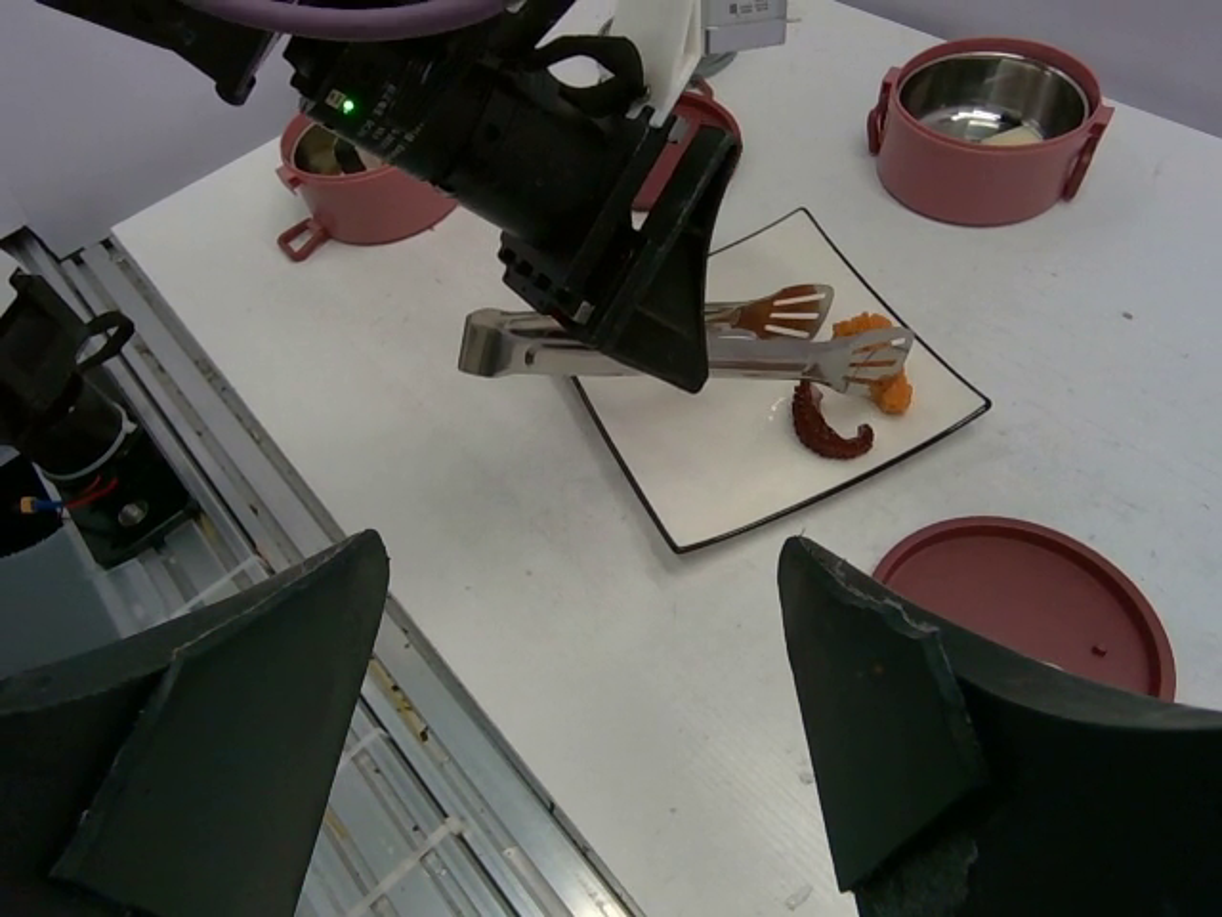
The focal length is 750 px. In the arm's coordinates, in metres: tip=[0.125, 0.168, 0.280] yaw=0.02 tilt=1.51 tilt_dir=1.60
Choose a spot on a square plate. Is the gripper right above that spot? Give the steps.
Square plate: pixel (715, 463)
Going straight down, the gripper lands at: (667, 818)
Gap right in the image ≈ 0.037 m
Gap up in the image ≈ 0.200 m
Image right, in the arm's axes = (cos(yaw), sin(yaw)) = (cos(0.02), sin(0.02)) = (1.000, 0.020)
Image up, in the arm's axes = (-sin(yaw), cos(yaw)) = (-0.020, 1.000)
Move = gap right × image right + gap up × image up = 0.037 × (1.000, 0.020) + 0.200 × (-0.020, 1.000) = (0.033, 0.201) m
New position = tip + move = (0.125, 0.168) + (0.033, 0.201) = (0.158, 0.369) m
Distance to move = √(0.033² + 0.201²) = 0.204 m
Lined up (within 0.02 m)? 0.204 ≥ 0.02, so no
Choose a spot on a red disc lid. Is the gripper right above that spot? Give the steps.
Red disc lid: pixel (1012, 581)
Going straight down, the gripper lands at: (667, 818)
Gap right in the image ≈ 0.192 m
Gap up in the image ≈ 0.113 m
Image right, in the arm's axes = (cos(yaw), sin(yaw)) = (cos(0.02), sin(0.02)) = (1.000, 0.020)
Image up, in the arm's axes = (-sin(yaw), cos(yaw)) = (-0.020, 1.000)
Move = gap right × image right + gap up × image up = 0.192 × (1.000, 0.020) + 0.113 × (-0.020, 1.000) = (0.190, 0.117) m
New position = tip + move = (0.125, 0.168) + (0.190, 0.117) = (0.315, 0.285) m
Distance to move = √(0.190² + 0.117²) = 0.223 m
Lined up (within 0.02 m)? 0.223 ≥ 0.02, so no
